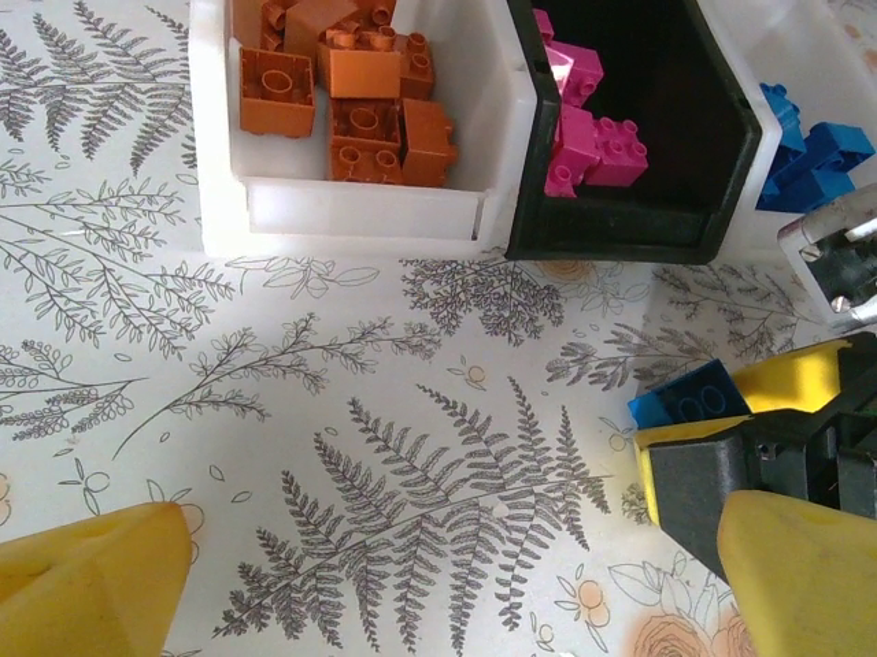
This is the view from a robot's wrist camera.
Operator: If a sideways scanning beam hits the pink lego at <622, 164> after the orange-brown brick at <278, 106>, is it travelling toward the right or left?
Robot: right
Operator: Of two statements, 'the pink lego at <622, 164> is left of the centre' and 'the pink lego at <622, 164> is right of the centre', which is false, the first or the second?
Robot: the first
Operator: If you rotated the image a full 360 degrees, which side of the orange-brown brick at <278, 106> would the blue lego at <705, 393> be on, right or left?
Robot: right
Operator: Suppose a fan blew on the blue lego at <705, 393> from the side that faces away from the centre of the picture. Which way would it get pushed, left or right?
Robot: left
